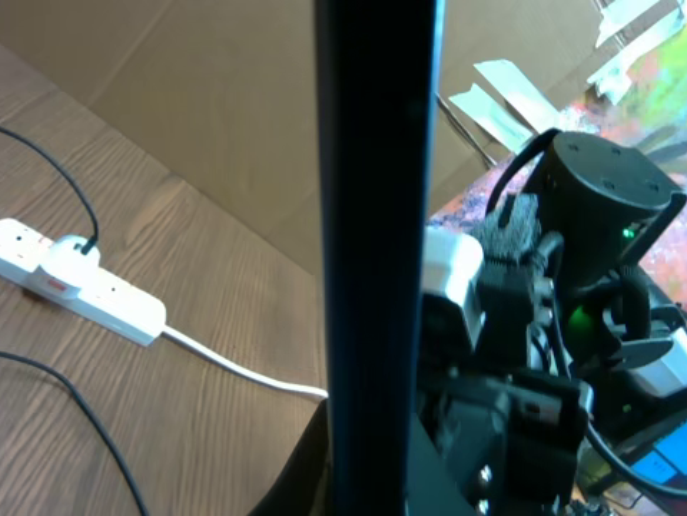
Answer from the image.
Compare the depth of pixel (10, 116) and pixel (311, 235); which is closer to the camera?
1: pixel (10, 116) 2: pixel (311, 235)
1
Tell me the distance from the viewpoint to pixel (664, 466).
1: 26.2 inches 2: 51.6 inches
2
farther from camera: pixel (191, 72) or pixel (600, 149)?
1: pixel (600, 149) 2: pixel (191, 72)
2
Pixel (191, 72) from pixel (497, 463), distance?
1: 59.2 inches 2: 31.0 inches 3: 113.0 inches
2
